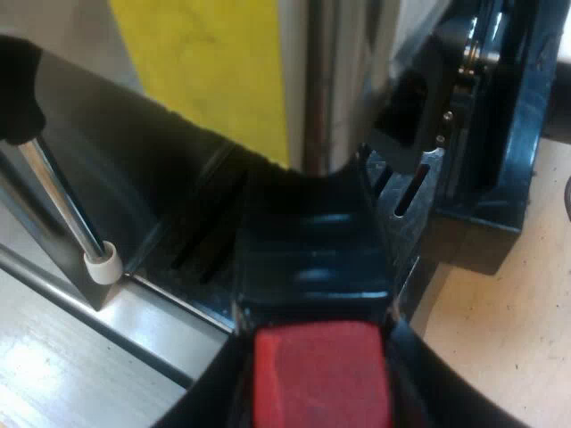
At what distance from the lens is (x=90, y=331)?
0.243 m

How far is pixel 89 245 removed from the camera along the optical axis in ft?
0.669

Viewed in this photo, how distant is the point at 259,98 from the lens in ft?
0.226

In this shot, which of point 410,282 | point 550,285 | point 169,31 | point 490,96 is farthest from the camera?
point 550,285

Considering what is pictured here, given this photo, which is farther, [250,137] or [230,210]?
[230,210]

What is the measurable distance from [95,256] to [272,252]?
147mm

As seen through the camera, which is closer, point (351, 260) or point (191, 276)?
point (351, 260)

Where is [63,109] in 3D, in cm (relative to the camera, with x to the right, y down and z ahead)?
(-7.2, -3.8, 17.3)

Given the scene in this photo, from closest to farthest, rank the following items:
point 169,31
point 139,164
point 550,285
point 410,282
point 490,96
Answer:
point 169,31 → point 490,96 → point 139,164 → point 410,282 → point 550,285

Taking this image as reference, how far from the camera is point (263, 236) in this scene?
0.084 meters

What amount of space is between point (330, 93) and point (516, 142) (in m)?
0.072

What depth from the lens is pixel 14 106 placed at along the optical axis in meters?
0.146

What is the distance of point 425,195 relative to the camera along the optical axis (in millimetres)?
272

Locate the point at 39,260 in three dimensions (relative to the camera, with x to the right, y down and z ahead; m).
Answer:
(-0.120, 0.016, 0.258)

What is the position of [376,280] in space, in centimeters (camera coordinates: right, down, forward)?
(1.3, 0.8, 8.2)

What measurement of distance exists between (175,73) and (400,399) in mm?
60

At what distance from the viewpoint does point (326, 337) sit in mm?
79

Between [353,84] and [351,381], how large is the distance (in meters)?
0.041

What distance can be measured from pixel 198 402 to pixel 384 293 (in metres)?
0.032

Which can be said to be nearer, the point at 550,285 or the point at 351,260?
the point at 351,260

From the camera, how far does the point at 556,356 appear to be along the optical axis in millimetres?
288

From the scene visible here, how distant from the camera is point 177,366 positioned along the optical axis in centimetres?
23.4

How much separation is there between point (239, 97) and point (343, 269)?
30 millimetres
